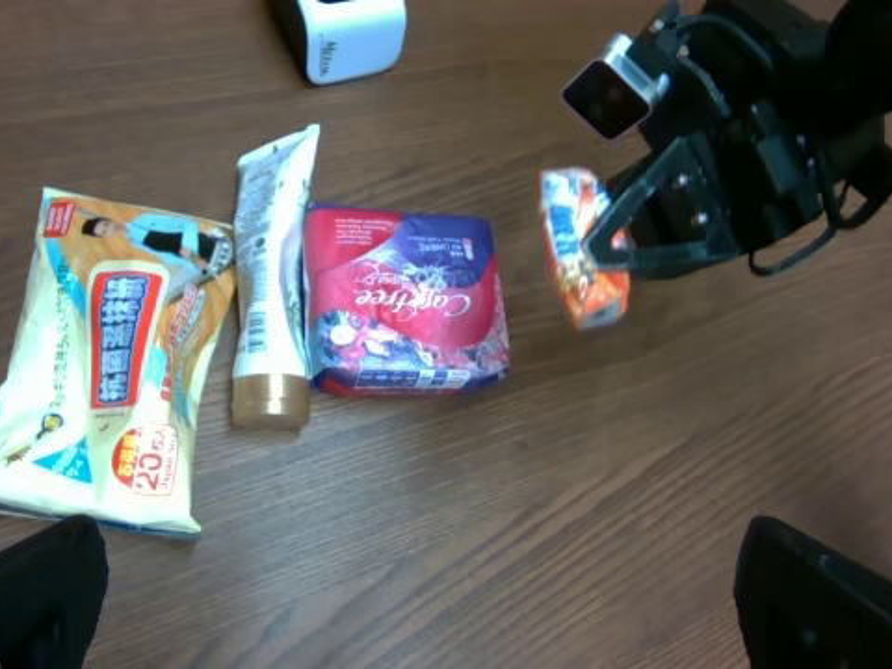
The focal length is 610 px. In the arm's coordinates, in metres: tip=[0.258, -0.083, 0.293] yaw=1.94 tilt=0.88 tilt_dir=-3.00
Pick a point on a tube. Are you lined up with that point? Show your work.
Tube: at (270, 383)
Where the gripper would land if lowered vertically: (272, 574)
Error right in the picture ≈ -0.014 m
Error up in the picture ≈ 0.104 m
Picture right, in the arm's axes = (cos(yaw), sin(yaw)) = (cos(1.94), sin(1.94)) = (-0.361, 0.933)
Picture up, in the arm's axes = (-sin(yaw), cos(yaw)) = (-0.933, -0.361)
Move = error right × picture right + error up × picture up = -0.014 × (-0.361, 0.933) + 0.104 × (-0.933, -0.361) = (-0.092, -0.051) m
Target = tip + move = (0.258, -0.083) + (-0.092, -0.051) = (0.166, -0.134) m
Length of the move = √((-0.092)² + (-0.051)²) = 0.105 m
Lined up (within 0.02 m)? 0.105 ≥ 0.02, so no
